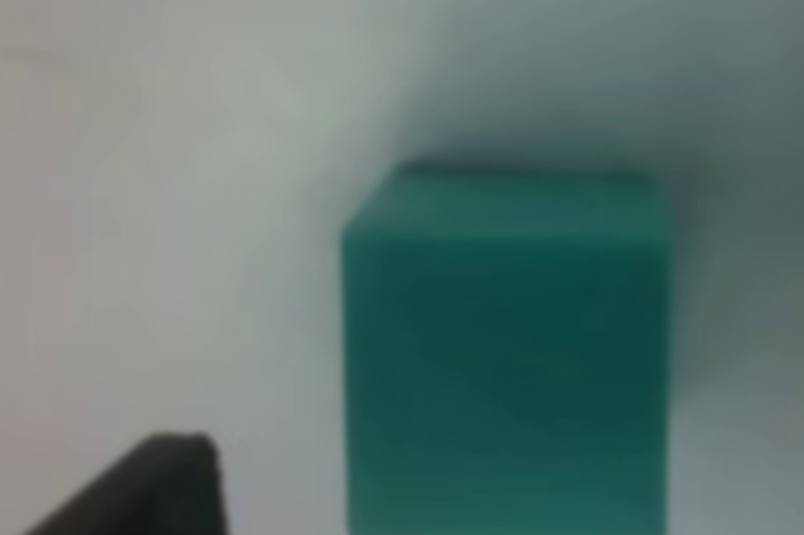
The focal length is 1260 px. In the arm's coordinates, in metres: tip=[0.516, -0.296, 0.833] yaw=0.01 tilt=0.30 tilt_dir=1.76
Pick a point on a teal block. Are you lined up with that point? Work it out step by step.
Teal block: pixel (509, 354)
Where the gripper would land: (611, 381)
Error right in the image ≈ -0.012 m
Error up in the image ≈ 0.003 m
Image right, in the arm's axes = (cos(yaw), sin(yaw)) = (cos(0.01), sin(0.01)) = (1.000, 0.010)
Image up, in the arm's axes = (-sin(yaw), cos(yaw)) = (-0.010, 1.000)
Move = error right × image right + error up × image up = -0.012 × (1.000, 0.010) + 0.003 × (-0.010, 1.000) = (-0.012, 0.003) m
Target = tip + move = (0.516, -0.296) + (-0.012, 0.003) = (0.504, -0.293) m
Length of the move = √((-0.012)² + 0.003²) = 0.012 m
Lined up (within 0.02 m)? 0.012 < 0.02, so yes
